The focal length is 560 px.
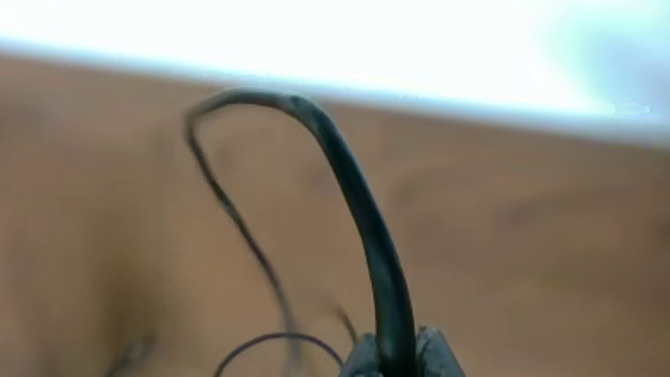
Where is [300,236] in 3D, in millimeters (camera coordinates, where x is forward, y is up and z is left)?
(536, -46, 31)

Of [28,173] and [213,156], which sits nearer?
[213,156]

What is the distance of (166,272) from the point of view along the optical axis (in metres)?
0.56

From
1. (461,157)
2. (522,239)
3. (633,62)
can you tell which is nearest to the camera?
(633,62)

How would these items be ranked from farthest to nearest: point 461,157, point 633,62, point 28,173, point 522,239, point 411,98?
point 28,173 → point 411,98 → point 461,157 → point 522,239 → point 633,62

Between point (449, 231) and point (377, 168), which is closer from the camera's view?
point (449, 231)

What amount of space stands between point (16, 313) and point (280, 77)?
36.5 centimetres

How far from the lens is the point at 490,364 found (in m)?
0.44

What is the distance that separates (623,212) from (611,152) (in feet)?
0.19

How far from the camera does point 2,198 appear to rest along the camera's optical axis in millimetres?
662

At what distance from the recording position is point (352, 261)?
1.681 feet

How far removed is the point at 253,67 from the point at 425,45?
0.737 feet

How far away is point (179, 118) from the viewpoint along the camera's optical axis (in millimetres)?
634

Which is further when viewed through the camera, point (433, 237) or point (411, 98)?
point (411, 98)

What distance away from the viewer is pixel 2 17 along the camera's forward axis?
0.74 metres

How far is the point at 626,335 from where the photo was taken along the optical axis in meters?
0.42

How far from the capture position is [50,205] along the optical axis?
0.64 meters

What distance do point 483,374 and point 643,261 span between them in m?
0.16

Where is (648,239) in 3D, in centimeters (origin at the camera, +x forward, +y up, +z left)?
(44.3, -4.3, -26.5)

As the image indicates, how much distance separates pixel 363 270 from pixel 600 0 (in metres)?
0.29

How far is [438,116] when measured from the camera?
0.54 meters

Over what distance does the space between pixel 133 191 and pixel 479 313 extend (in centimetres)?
38.3

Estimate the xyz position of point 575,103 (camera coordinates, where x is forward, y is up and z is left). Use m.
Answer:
(0.492, 0.079, -0.223)
